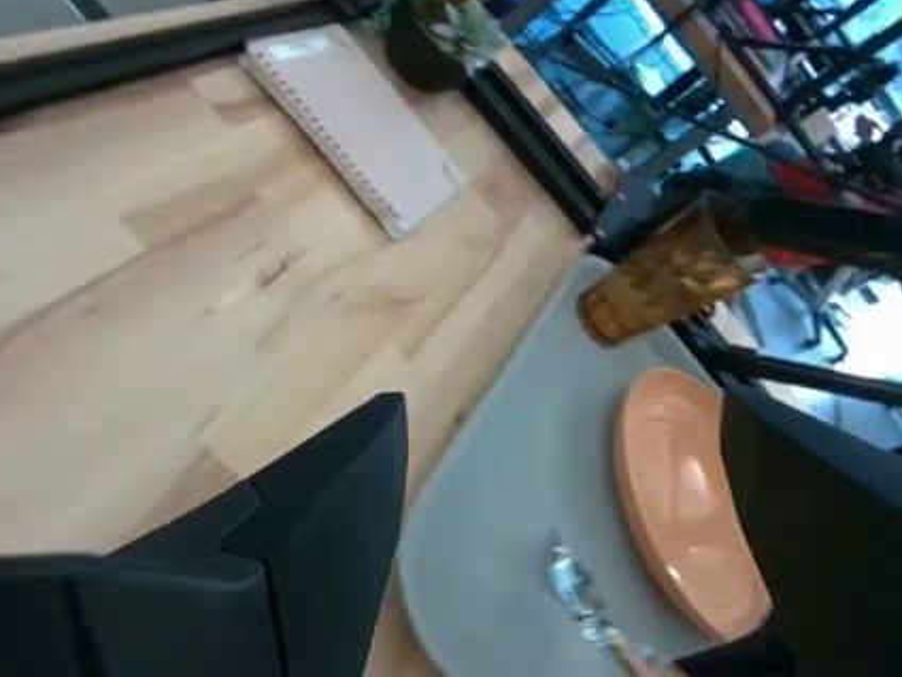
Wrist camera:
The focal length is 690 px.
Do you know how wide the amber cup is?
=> Probably around 7.7 cm.
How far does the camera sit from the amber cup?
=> The depth is 60.3 cm.
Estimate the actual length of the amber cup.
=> Approximately 16.9 cm.
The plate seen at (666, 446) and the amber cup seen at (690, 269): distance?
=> That's roughly 17.2 cm.
